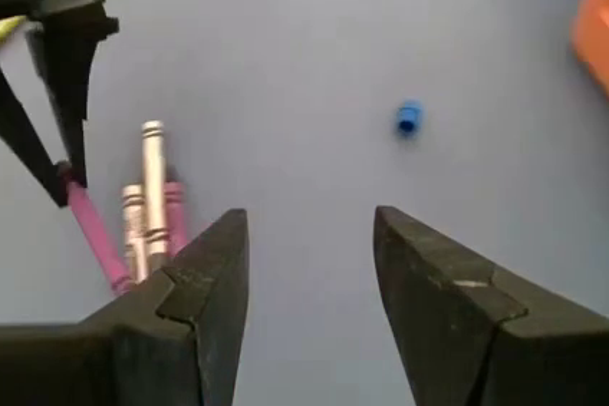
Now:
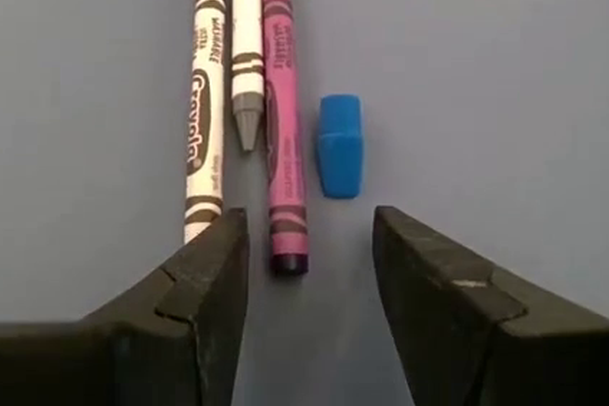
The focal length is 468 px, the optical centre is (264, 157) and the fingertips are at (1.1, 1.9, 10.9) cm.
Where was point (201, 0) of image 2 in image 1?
[127, 201]
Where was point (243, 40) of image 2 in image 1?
[153, 220]
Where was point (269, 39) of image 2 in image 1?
[170, 217]
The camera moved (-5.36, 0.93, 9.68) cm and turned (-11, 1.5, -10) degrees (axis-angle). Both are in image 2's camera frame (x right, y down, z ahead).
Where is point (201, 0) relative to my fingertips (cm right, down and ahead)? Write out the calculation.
In image 1: (127, 201)
Lens distortion: small
With the camera's turn undone = (127, 201) rotated by (11, -1.5, 10) degrees = (115, 85)
Shift in x = 115 − 201 = -86 px
Pixels from centre = 115 − 264 = -149 px
Depth = (focal length × move right − pixels from centre × move ahead) ÷ shift = (468 × (-5.36) − (-149) × 9.68) ÷ (-86) = (-2508.48 − (-1442.32)) ÷ (-86) = -1066.16 ÷ (-86) = 12.4 cm
Right of the camera = (x − centre x) × depth ÷ focal length = (201 − 264) × 12.4 ÷ 468 = -1.7 cm
Down from the camera = (y − centre y) × depth ÷ focal length = (0 − 157) × 12.4 ÷ 468 = -4.2 cm
Offset = (right, down, depth) − fingertips = (-1.7, -4.2, 12.4) − (1.1, 1.9, 10.9) = (-2.8, -6.1, 1.5) cm
Between the fingers? no
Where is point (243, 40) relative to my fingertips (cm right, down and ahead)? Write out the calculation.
In image 1: (153, 220)
Lens distortion: small
With the camera's turn undone = (153, 220) rotated by (11, -1.5, 10) degrees = (139, 109)
Shift in x = 139 − 243 = -104 px
Pixels from centre = 139 − 264 = -125 px
Depth = (focal length × move right − pixels from centre × move ahead) ÷ shift = (468 × (-5.36) − (-125) × 9.68) ÷ (-104) = (-2508.48 − (-1210)) ÷ (-104) = -1298.48 ÷ (-104) = 12.5 cm
Right of the camera = (x − centre x) × depth ÷ focal length = (243 − 264) × 12.5 ÷ 468 = -0.6 cm
Down from the camera = (y − centre y) × depth ÷ focal length = (40 − 157) × 12.5 ÷ 468 = -3.1 cm
Offset = (right, down, depth) − fingertips = (-0.6, -3.1, 12.5) − (1.1, 1.9, 10.9) = (-1.7, -5.0, 1.6) cm
Between the fingers? no
